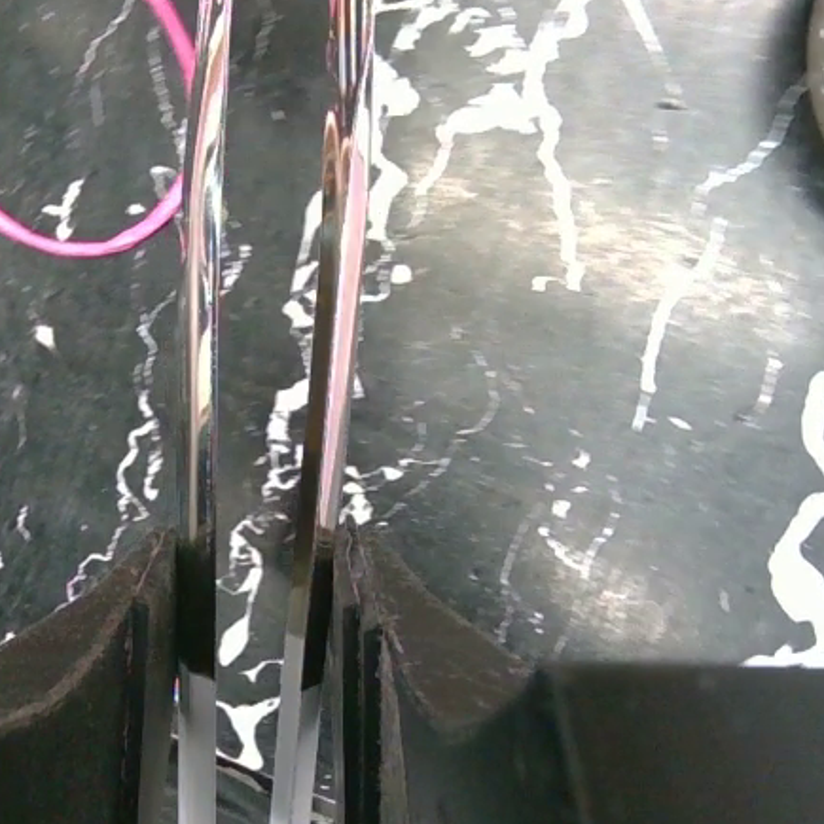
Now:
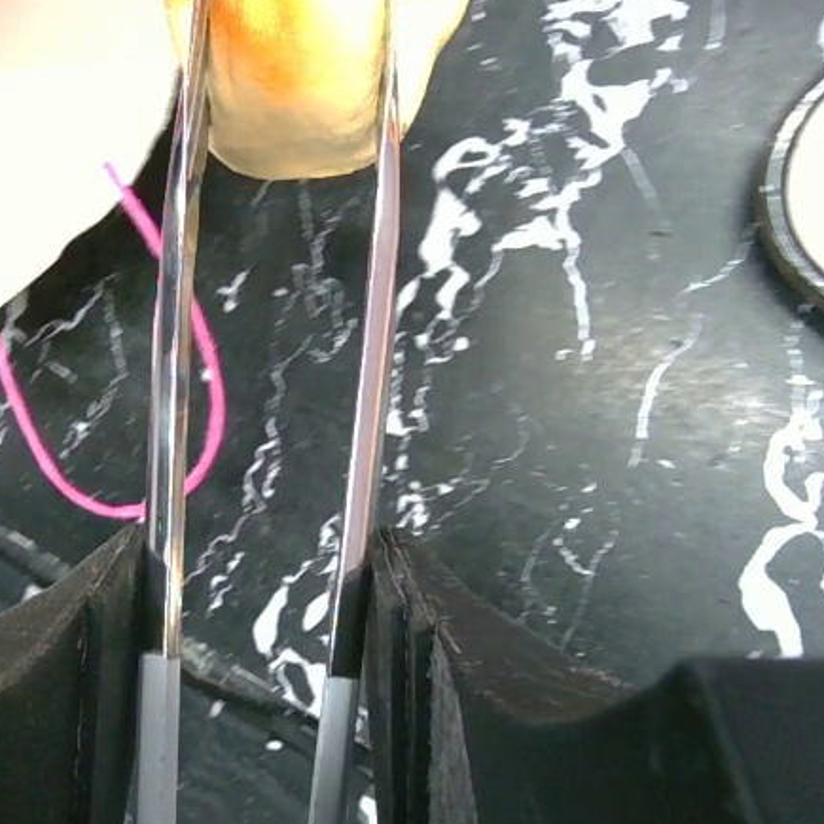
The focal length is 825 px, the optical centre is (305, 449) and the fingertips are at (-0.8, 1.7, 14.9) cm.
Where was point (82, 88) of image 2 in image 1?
out of view
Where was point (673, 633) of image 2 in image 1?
[690, 632]
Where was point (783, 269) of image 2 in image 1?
out of view
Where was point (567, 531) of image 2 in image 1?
[555, 517]
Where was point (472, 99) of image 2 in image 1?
out of view
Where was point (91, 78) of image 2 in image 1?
out of view
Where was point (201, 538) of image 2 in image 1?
[70, 559]
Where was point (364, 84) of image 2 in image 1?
out of view
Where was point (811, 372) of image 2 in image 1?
out of view
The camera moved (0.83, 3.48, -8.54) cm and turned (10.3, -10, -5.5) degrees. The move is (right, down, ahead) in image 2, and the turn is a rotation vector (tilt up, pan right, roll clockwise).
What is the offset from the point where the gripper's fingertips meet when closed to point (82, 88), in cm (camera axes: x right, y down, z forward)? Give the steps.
Match in image 1: out of view, so can't triangulate
Depth by eye ≈ 28.0 cm
Right of the camera ≈ -7.7 cm
Down from the camera ≈ -12.4 cm
Offset = (right, down, depth) − fingertips = (-7.7, -12.4, 28.0) − (-0.8, 1.7, 14.9) = (-6.9, -14.1, 13.1) cm
Would closing now pinch that exact spot? no
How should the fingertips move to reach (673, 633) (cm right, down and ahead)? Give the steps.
Match in image 1: (690, 632)
Lens distortion: small
With the camera's turn undone = (690, 632) rotated by (-10.3, 10, 5.5) degrees = (886, 878)
Shift in y = 878 − 633 = 245 px
Pixels from centre = 878 − 449 = 429 px
Depth = (focal length × move down − pixels from centre × move ahead) ÷ shift = (825 × 3.48 − 429 × (-8.54)) ÷ 245 = (2871 − (-3663.66)) ÷ 245 = 6534.66 ÷ 245 = 26.7 cm
Right of the camera = (x − centre x) × depth ÷ focal length = (673 − 305) × 26.7 ÷ 825 = 11.9 cm
Down from the camera = (y − centre y) × depth ÷ focal length = (633 − 449) × 26.7 ÷ 825 = 6.0 cm
Offset = (right, down, depth) − fingertips = (11.9, 6.0, 26.7) − (-0.8, 1.7, 14.9) = (12.7, 4.3, 11.8) cm
Would closing now pinch that exact spot? no
